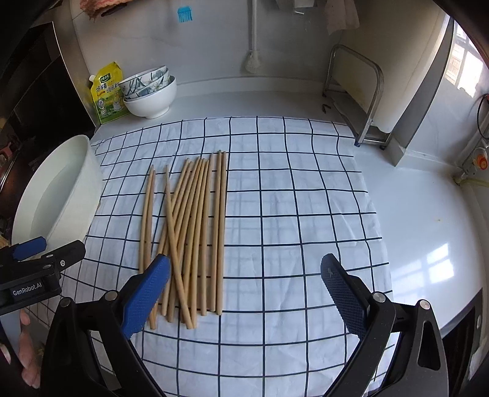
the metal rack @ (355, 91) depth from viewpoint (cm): 27.5
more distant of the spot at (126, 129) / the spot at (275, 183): spot at (126, 129)
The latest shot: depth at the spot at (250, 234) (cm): 22.7
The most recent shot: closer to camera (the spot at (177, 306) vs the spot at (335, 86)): spot at (177, 306)
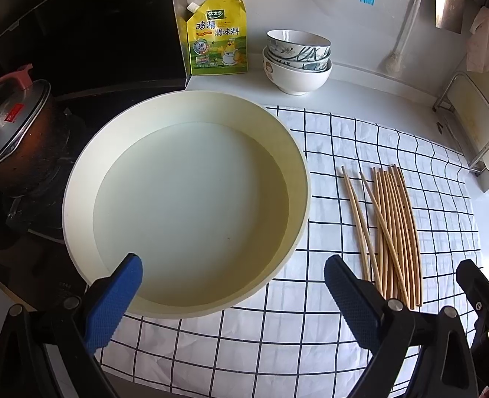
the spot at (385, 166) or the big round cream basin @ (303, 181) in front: big round cream basin @ (303, 181)
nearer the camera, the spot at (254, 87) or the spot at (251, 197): spot at (251, 197)
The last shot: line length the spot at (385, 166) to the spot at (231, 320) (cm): 34.1
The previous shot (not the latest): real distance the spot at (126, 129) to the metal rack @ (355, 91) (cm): 53.0
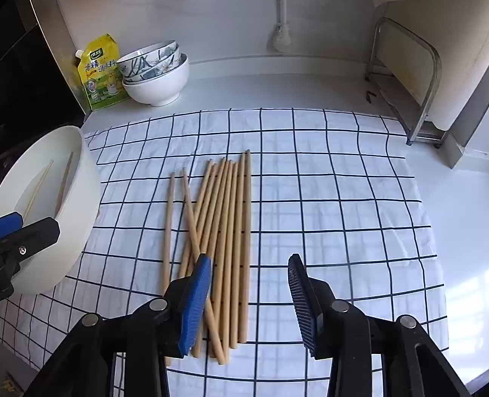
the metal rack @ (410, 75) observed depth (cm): 26.2
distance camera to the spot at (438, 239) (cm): 21.3
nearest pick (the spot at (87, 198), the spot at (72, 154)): spot at (87, 198)
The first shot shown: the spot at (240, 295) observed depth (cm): 19.1
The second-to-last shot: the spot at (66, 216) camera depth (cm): 20.2
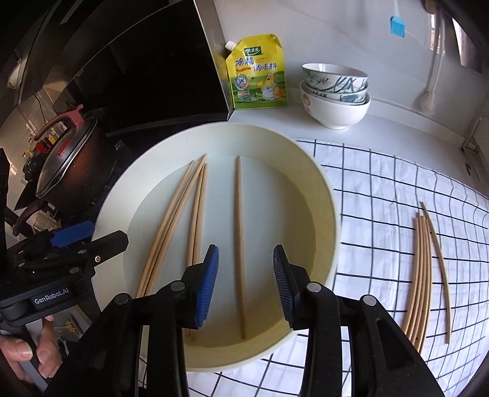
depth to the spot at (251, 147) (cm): 25.2
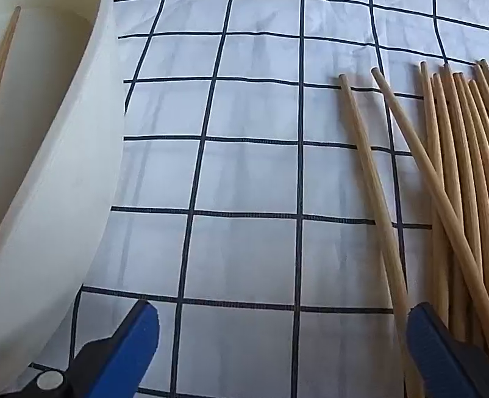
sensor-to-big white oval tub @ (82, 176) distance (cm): 11.0
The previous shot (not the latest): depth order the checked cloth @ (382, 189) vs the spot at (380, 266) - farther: checked cloth @ (382, 189)
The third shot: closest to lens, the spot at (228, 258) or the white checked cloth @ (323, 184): spot at (228, 258)
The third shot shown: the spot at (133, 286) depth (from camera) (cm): 22.5
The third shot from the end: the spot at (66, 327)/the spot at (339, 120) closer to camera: spot at (66, 327)
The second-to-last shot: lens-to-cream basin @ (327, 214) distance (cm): 16.3
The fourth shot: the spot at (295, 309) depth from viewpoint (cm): 6.8
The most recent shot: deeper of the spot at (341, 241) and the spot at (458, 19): spot at (458, 19)
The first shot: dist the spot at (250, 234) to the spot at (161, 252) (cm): 11.4
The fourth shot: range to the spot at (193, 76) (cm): 30.8
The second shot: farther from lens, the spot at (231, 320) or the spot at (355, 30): spot at (355, 30)
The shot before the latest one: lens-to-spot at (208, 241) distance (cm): 21.7
